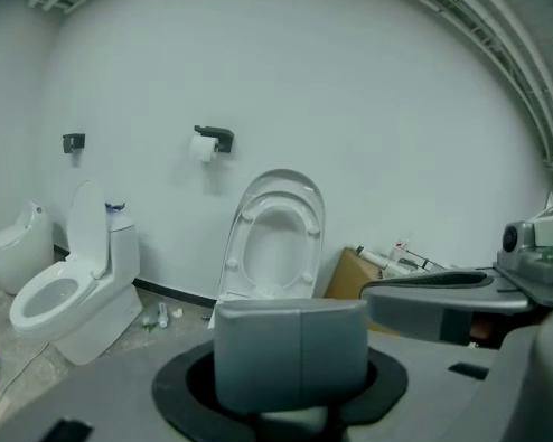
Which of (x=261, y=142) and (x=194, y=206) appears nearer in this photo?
(x=261, y=142)

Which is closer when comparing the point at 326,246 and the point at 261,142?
the point at 261,142

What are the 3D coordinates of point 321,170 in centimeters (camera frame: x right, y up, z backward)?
(23.2, 26.2, -85.0)

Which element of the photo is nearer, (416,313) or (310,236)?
(416,313)

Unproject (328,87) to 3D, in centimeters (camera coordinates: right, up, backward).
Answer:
(26.1, 68.5, -73.9)

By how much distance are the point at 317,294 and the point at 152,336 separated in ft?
3.493

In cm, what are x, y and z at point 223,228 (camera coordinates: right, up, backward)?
(-29.7, -4.1, -92.0)

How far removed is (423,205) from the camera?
2.901ft

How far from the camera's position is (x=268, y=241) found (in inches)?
26.87

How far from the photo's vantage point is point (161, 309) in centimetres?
86.6

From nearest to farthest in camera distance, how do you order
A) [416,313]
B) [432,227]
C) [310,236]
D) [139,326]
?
[416,313], [310,236], [139,326], [432,227]

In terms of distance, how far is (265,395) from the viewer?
0.161 feet

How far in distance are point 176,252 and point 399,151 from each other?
4.759 ft

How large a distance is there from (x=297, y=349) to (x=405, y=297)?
7.2cm

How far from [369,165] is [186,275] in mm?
1293

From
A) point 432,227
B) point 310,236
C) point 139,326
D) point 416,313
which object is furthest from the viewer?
point 432,227

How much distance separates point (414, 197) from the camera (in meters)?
0.874

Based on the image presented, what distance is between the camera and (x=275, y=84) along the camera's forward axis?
73.9 cm

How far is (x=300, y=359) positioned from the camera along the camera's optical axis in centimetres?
5.5

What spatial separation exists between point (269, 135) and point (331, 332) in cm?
88.8

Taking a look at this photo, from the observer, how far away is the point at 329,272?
989 millimetres

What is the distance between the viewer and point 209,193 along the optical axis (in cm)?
87.5

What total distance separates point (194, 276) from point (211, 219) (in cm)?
41.9
